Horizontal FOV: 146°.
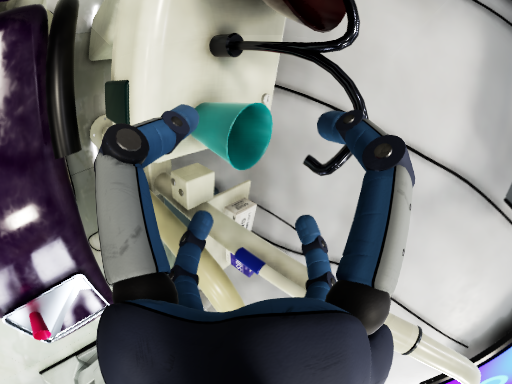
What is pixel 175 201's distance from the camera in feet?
1.172

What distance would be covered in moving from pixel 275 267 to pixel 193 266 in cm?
15.0

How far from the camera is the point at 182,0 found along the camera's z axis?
4.72 inches

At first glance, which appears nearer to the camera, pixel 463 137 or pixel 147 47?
pixel 147 47

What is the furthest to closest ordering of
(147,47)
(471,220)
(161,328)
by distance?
1. (471,220)
2. (147,47)
3. (161,328)

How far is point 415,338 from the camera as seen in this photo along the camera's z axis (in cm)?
15.2

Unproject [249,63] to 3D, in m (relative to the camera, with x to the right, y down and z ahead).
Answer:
(-0.009, -0.174, 0.233)

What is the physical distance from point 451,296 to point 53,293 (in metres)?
1.150

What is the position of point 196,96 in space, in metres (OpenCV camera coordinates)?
(-0.066, -0.106, 0.199)

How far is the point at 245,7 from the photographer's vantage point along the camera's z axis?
175 mm

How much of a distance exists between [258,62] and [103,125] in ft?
2.592

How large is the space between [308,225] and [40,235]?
523 mm

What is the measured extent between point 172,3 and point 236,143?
17.4 centimetres

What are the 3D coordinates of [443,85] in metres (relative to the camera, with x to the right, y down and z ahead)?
(0.369, -0.210, 0.229)

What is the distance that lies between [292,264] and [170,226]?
0.650 ft

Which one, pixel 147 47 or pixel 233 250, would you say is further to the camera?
pixel 233 250

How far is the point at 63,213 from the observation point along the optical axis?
0.956 ft

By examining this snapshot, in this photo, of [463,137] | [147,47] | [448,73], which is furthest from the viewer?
[463,137]

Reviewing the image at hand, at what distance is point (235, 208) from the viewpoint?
48.1 centimetres

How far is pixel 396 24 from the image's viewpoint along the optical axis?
234 mm

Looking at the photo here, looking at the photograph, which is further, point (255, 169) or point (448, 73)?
point (255, 169)

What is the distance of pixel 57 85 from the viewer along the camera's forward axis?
12.3 centimetres

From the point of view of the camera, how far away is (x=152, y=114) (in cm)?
17.0
